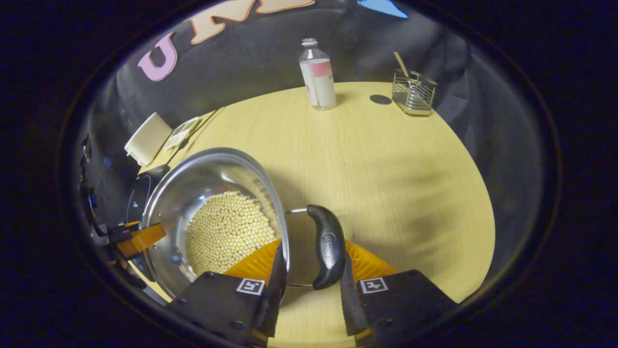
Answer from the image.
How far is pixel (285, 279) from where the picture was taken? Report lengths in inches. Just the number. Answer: 3.3
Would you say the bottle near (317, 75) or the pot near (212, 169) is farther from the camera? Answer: bottle
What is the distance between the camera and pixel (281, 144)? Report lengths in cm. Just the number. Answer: 28.5
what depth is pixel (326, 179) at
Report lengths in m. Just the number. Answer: 0.225
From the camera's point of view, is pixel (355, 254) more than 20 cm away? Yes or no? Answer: no
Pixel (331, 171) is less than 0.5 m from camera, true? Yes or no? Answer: yes
